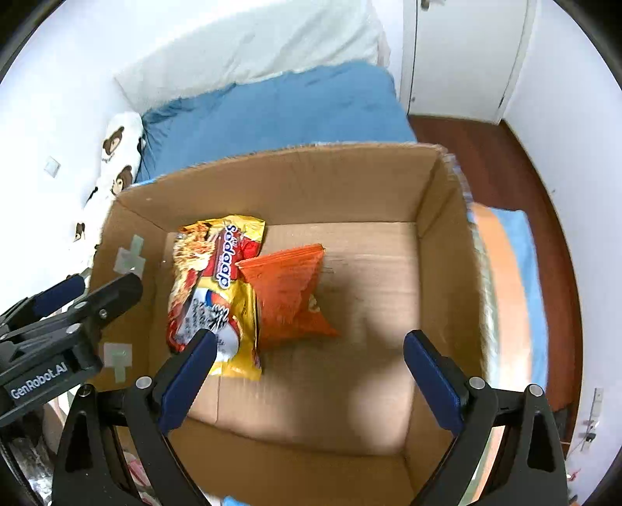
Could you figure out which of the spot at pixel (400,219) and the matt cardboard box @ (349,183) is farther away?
the spot at pixel (400,219)
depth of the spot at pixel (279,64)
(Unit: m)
roughly 0.92 m
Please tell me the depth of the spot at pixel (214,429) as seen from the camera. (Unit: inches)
roughly 8 in
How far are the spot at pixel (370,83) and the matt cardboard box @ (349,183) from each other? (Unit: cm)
roughly 98 cm
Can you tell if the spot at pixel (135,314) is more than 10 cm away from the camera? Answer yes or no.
yes
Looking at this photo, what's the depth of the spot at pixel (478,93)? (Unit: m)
roughly 1.00 m
